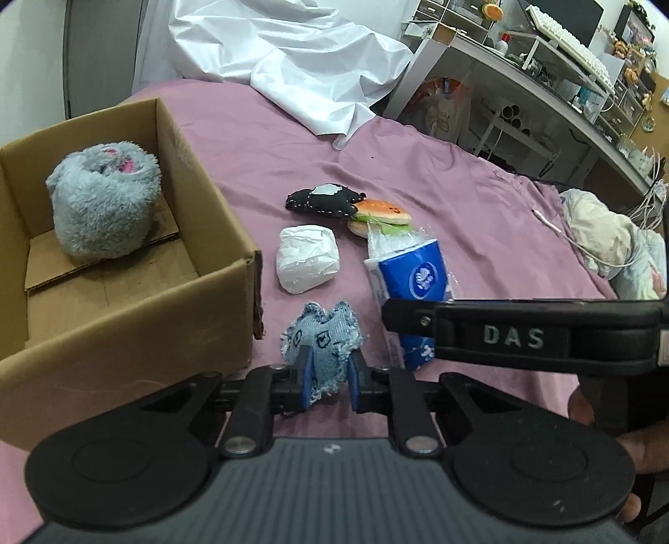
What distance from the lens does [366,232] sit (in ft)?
0.81

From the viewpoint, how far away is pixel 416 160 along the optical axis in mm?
403

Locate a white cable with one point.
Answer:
[551,225]

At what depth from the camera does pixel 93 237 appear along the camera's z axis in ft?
0.49

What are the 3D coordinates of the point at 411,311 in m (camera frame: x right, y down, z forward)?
(0.037, 0.015, 0.140)

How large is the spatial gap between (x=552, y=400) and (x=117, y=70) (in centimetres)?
150.5

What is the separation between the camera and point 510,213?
0.43 m

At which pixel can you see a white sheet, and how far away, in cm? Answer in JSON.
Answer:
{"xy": [301, 55], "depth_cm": 52.7}

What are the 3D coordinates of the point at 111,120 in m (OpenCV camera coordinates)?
(-0.168, -0.121, 0.171)

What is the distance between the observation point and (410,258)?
0.17 metres

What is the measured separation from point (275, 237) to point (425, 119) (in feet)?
2.59

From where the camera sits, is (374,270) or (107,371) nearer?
(107,371)

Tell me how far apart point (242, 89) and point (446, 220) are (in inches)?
15.82

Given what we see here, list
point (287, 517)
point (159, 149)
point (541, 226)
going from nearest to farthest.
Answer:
point (287, 517), point (159, 149), point (541, 226)

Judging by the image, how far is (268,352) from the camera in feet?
0.59

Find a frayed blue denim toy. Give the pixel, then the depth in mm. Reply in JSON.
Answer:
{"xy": [322, 347], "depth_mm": 147}

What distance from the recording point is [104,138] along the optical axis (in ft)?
0.57

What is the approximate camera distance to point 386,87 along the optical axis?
58.0 cm

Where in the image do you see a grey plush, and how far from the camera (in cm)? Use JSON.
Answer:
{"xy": [105, 201], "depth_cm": 14.6}

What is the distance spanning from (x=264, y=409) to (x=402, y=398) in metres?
0.04

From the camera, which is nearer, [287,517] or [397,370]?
[287,517]

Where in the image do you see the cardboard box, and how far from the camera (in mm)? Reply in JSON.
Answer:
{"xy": [126, 310], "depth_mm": 80}
